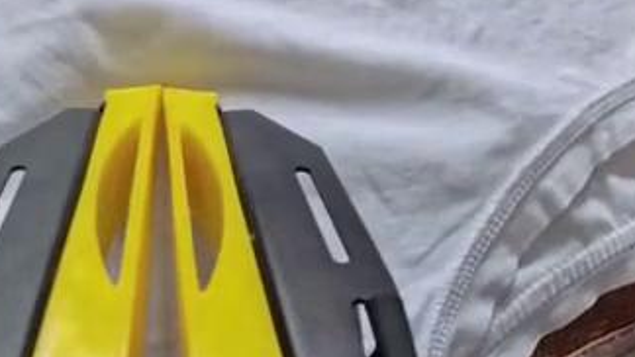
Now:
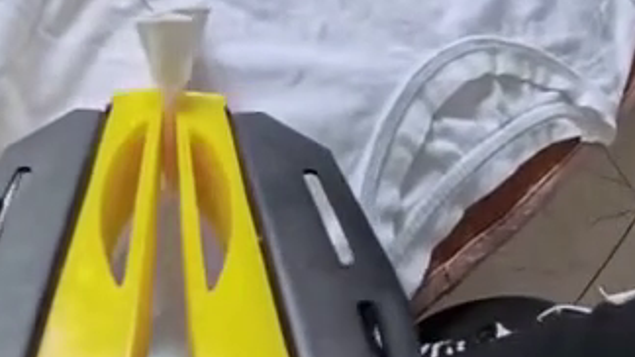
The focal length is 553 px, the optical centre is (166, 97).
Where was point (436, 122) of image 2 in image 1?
[596, 179]
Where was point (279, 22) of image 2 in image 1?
[422, 14]
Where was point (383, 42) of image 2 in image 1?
[553, 59]
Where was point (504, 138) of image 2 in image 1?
out of view
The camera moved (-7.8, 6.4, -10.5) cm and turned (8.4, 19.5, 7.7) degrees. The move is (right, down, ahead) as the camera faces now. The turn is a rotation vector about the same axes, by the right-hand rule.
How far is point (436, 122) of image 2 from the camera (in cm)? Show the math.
Match in image 1: (596, 179)
Lens distortion: too large to triangulate
Estimated depth ≈ 59.6 cm
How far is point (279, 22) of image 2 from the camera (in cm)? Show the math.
Match in image 1: (422, 14)
Lens distortion: too large to triangulate
Estimated depth ≈ 63.0 cm
